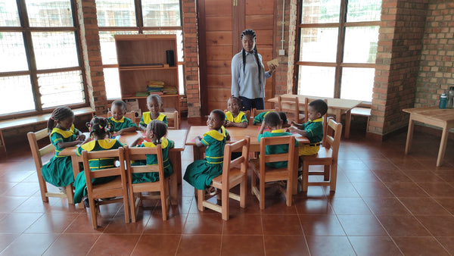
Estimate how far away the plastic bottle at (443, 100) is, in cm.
505.9
